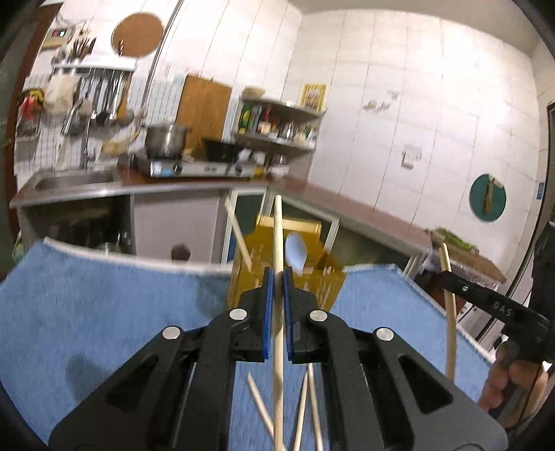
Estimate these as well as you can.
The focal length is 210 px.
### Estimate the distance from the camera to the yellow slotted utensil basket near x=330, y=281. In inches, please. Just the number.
11.1

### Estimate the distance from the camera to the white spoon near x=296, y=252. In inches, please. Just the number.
13.0

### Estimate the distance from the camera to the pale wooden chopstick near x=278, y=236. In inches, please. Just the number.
5.7

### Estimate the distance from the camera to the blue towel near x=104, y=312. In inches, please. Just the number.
9.0

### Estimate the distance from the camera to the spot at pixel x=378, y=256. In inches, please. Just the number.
43.6

